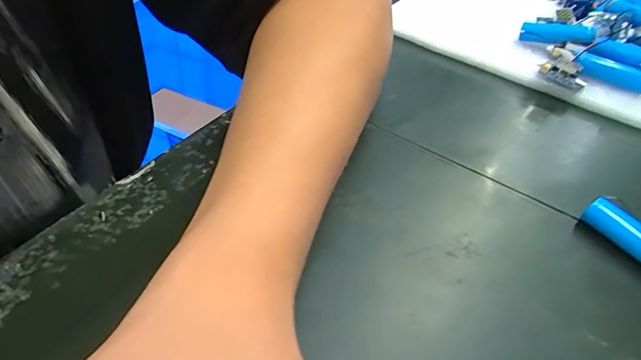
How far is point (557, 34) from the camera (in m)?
0.31
